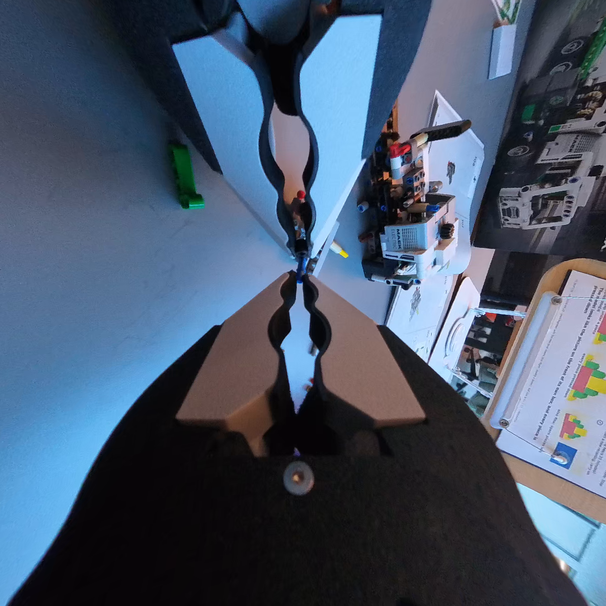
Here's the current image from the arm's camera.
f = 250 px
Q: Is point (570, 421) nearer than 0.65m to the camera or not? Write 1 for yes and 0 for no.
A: 1
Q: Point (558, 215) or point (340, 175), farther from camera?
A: Point (558, 215).
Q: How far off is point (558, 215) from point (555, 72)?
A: 0.198m.
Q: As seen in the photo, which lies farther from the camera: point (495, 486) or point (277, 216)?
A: Point (277, 216).
